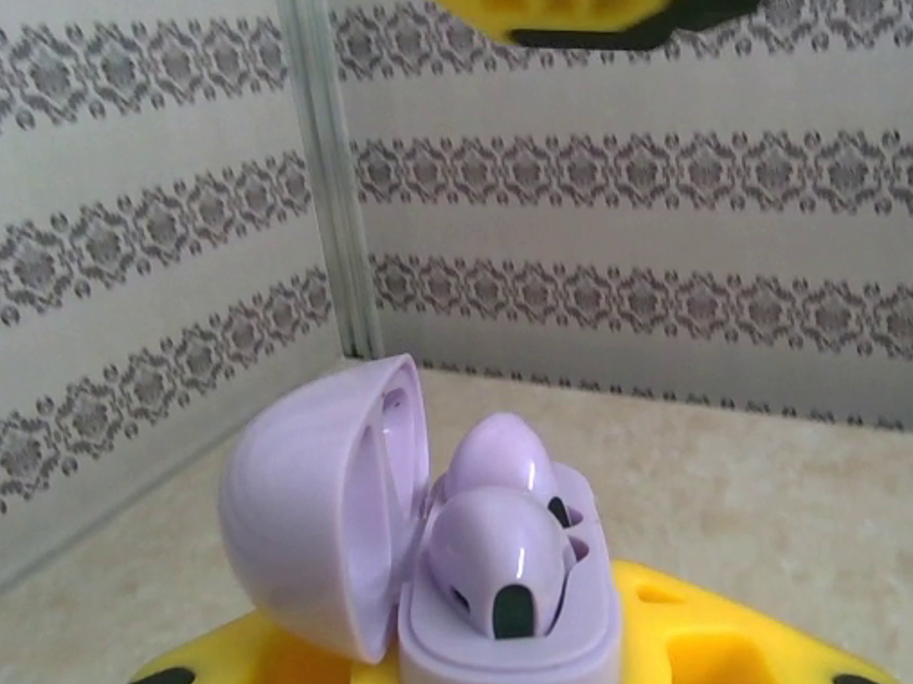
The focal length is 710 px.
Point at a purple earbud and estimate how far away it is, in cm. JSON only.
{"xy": [501, 557], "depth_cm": 6.1}
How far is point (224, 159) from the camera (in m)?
0.69
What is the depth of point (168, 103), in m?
0.63
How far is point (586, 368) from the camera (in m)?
0.78
